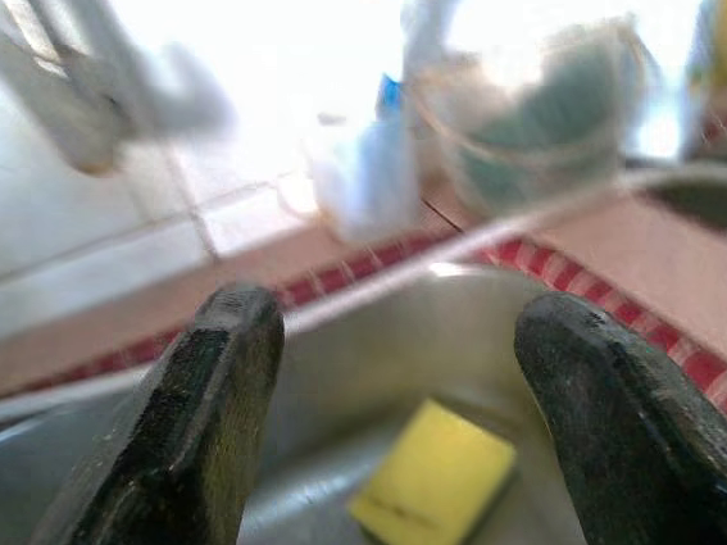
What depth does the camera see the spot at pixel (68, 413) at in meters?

0.266 meters.

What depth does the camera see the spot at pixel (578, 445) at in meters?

0.081 meters.

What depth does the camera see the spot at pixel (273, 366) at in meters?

0.097 meters.

